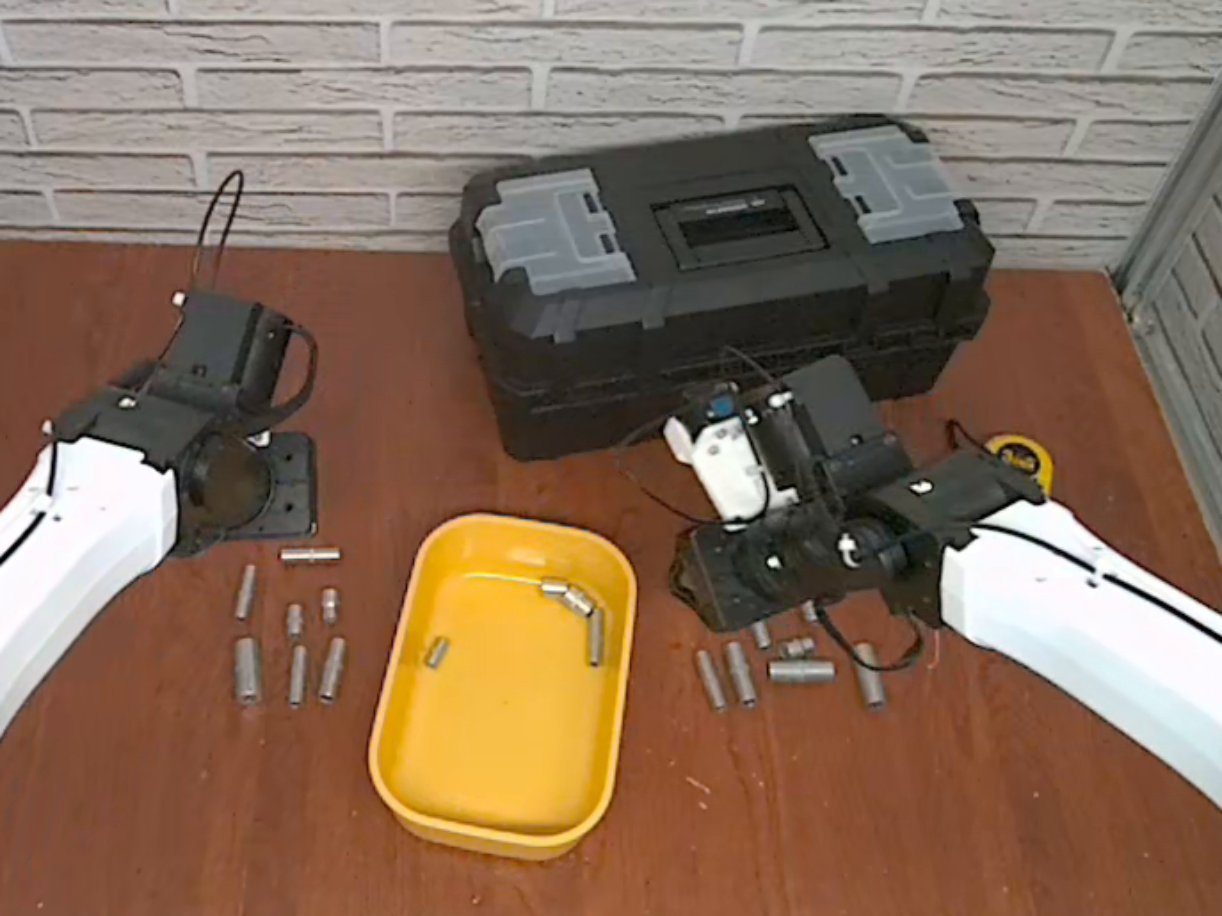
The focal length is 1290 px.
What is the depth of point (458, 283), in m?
1.104
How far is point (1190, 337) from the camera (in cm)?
119.4
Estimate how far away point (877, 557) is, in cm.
62.0
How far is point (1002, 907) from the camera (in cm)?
86.8
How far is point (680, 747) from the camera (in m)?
0.932
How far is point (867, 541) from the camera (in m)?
0.621
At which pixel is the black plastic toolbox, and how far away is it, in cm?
(607, 296), 97.4 cm
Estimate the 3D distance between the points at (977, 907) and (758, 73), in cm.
67.6
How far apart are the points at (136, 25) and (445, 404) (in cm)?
41.1
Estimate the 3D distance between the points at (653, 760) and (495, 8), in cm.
60.5
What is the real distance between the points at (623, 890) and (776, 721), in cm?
17.5
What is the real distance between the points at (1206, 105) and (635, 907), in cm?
83.8
